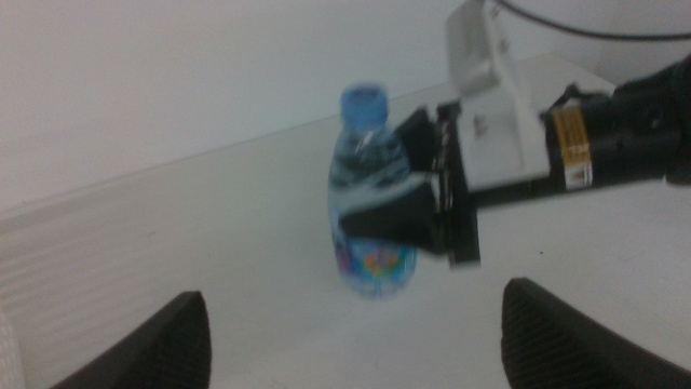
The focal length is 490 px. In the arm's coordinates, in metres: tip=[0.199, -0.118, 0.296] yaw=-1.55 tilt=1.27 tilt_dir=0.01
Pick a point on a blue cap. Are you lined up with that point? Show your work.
Blue cap: at (363, 97)
Going straight down, the gripper lands: below the picture
Error right in the picture ≈ 0.012 m
Error up in the picture ≈ 0.229 m
Picture right, in the arm's axes = (cos(yaw), sin(yaw)) = (cos(-1.55), sin(-1.55)) = (0.021, -1.000)
Picture up, in the arm's axes = (-sin(yaw), cos(yaw)) = (1.000, 0.021)
Move = error right × picture right + error up × picture up = 0.012 × (0.021, -1.000) + 0.229 × (1.000, 0.021) = (0.229, -0.007) m
Target = tip + move = (0.199, -0.118) + (0.229, -0.007) = (0.428, -0.125) m
Length of the move = √(0.229² + (-0.007)²) = 0.229 m
Lined up (within 0.02 m)? 0.229 ≥ 0.02, so no
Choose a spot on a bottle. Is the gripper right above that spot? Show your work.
Bottle: at (370, 166)
Going straight down, the gripper lands: below the picture
Error right in the picture ≈ 0.016 m
Error up in the picture ≈ 0.197 m
Picture right, in the arm's axes = (cos(yaw), sin(yaw)) = (cos(-1.55), sin(-1.55)) = (0.021, -1.000)
Picture up, in the arm's axes = (-sin(yaw), cos(yaw)) = (1.000, 0.021)
Move = error right × picture right + error up × picture up = 0.016 × (0.021, -1.000) + 0.197 × (1.000, 0.021) = (0.197, -0.012) m
Target = tip + move = (0.199, -0.118) + (0.197, -0.012) = (0.396, -0.130) m
Length of the move = √(0.197² + (-0.012)²) = 0.197 m
Lined up (within 0.02 m)? 0.197 ≥ 0.02, so no
